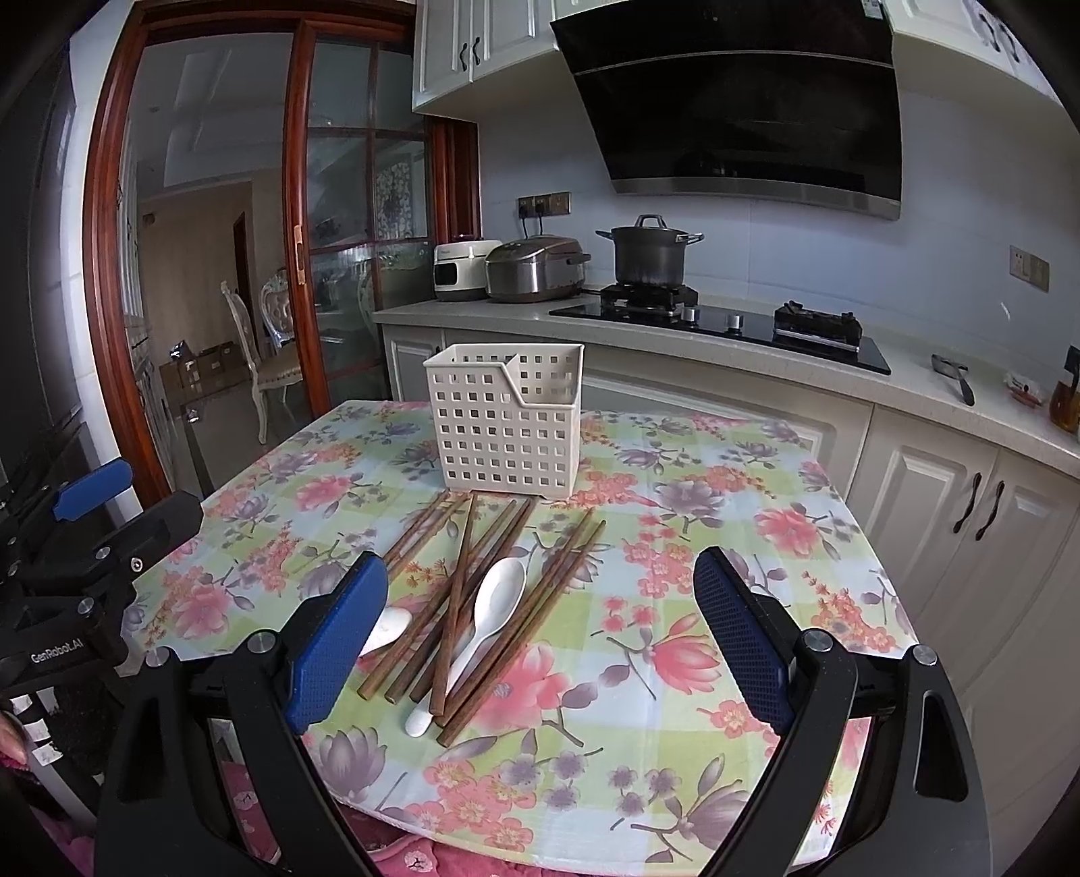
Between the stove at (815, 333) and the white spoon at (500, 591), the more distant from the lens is the stove.
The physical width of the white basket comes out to 146 mm.
